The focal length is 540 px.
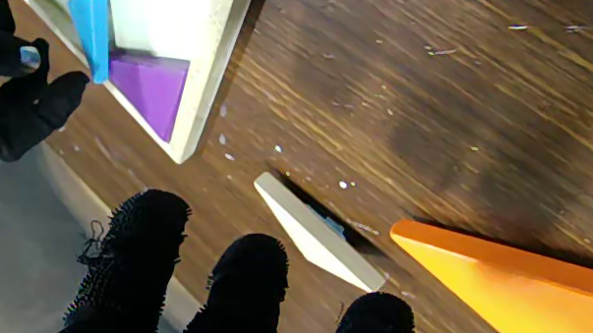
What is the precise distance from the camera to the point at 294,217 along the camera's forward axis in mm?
237

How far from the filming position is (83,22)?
10.37 inches

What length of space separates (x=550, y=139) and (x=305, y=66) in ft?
0.245

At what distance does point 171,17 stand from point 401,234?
0.118 meters

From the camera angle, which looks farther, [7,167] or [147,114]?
[7,167]

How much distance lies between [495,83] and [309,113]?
0.071m

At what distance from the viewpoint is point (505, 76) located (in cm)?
14.3

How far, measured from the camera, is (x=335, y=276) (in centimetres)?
26.8

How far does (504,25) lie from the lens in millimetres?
135

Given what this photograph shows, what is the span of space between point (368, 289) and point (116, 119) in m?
0.205

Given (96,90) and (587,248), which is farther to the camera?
(96,90)

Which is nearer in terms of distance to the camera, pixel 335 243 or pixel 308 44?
pixel 308 44

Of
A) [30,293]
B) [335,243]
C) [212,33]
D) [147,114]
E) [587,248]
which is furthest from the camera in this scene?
[30,293]

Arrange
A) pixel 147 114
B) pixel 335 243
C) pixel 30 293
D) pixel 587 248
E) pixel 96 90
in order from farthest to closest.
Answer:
pixel 30 293 > pixel 96 90 > pixel 147 114 > pixel 335 243 > pixel 587 248

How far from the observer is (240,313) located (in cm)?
11.5

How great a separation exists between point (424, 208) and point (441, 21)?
7.1 centimetres

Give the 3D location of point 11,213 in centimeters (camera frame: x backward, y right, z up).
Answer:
(-54.4, -31.3, -5.4)

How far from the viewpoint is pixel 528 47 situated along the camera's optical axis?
0.444 ft

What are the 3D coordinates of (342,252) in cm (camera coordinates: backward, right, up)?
(-23.0, 1.7, -3.5)

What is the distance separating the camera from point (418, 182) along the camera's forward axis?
18.8cm

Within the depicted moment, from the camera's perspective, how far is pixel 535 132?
14.9cm

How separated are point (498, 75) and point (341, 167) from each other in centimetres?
7.7

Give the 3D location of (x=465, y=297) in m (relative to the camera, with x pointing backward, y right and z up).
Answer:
(-0.192, 0.052, -0.042)
